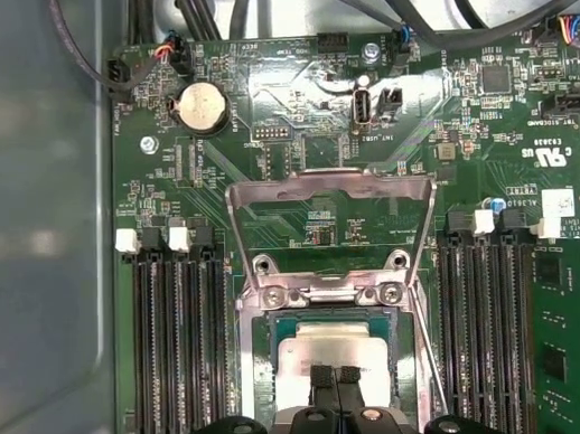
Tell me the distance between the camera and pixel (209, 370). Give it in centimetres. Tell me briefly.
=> 18.2 cm.
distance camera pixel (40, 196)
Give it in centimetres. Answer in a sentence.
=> It's 14.7 cm away.
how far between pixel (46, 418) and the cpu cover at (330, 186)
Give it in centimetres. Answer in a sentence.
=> That's roughly 12.6 cm.
